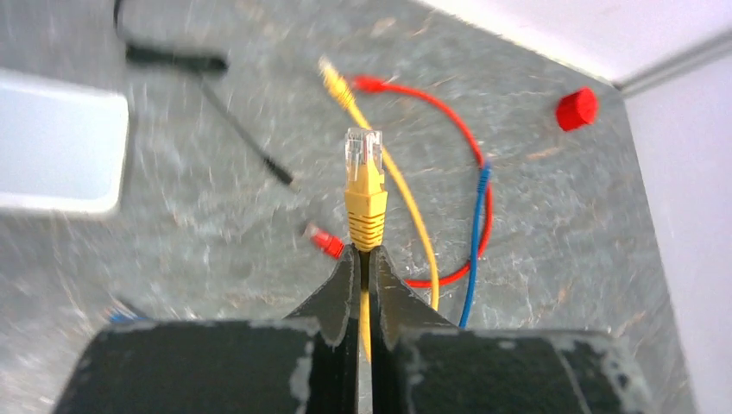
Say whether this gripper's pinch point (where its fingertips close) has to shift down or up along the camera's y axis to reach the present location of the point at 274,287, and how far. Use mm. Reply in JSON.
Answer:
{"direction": "down", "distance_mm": 39}

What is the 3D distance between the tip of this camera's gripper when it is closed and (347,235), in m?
0.160

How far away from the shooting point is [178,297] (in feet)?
0.779

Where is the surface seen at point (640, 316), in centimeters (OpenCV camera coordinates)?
(36.8, 14.9, 50.8)

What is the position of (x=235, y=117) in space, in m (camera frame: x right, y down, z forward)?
(-0.104, -0.069, 0.283)

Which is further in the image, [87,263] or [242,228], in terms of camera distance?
[242,228]

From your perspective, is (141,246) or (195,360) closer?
(195,360)

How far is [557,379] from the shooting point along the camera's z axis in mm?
31

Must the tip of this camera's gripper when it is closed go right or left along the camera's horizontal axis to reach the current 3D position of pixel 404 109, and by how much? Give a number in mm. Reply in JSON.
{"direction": "right", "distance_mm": 34}

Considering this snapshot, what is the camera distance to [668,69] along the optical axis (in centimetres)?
60.4

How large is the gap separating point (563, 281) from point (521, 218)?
9.4cm

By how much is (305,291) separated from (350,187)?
0.172 meters

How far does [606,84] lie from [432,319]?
27.47 inches

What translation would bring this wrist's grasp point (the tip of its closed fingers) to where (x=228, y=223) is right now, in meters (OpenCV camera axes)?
(-0.099, -0.008, 0.114)

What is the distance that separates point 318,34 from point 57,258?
0.858 ft

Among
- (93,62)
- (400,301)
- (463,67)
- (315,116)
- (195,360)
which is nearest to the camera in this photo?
(195,360)

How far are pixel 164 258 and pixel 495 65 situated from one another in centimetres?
42.6

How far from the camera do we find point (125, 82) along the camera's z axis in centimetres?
25.0

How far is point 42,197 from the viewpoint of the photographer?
19.8 cm

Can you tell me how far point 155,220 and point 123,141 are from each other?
2.04 inches

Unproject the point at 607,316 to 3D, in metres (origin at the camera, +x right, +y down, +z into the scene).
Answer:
(0.296, 0.136, 0.468)

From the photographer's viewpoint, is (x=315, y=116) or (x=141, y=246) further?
(x=315, y=116)

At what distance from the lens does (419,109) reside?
0.383 meters

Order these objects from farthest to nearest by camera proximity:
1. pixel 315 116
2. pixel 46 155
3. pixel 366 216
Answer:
pixel 315 116
pixel 46 155
pixel 366 216

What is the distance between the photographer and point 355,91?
346 millimetres

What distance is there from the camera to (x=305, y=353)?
0.032 metres

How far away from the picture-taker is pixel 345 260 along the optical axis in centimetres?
12.4
